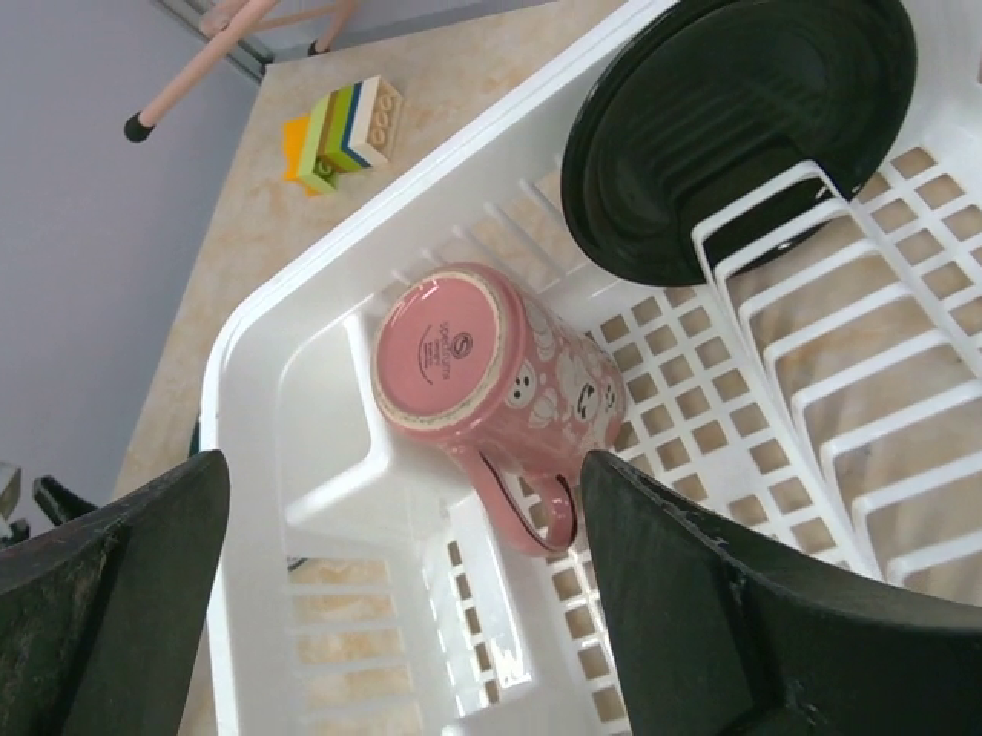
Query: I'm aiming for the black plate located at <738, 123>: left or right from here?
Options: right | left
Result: right
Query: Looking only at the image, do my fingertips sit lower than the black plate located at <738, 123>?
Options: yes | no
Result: yes
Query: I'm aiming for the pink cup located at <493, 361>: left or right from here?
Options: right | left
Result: right
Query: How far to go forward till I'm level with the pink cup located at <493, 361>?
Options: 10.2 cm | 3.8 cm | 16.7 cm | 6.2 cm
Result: 10.2 cm
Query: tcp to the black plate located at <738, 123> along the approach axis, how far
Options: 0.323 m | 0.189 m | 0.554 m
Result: 0.189 m
